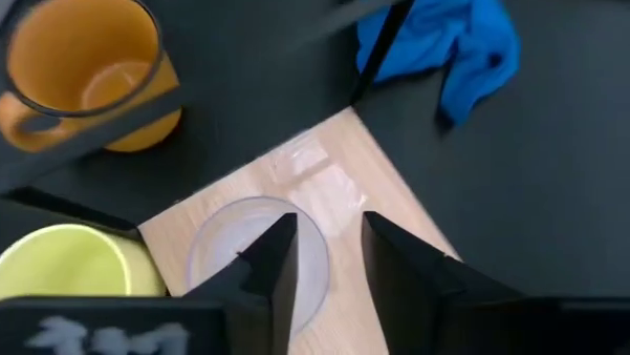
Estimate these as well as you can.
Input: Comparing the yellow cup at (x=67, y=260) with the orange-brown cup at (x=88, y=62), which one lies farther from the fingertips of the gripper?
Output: the orange-brown cup
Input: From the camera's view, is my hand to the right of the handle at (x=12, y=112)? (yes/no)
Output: yes
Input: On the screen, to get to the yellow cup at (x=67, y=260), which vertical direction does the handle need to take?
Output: down
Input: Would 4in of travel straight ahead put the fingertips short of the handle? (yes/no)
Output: yes
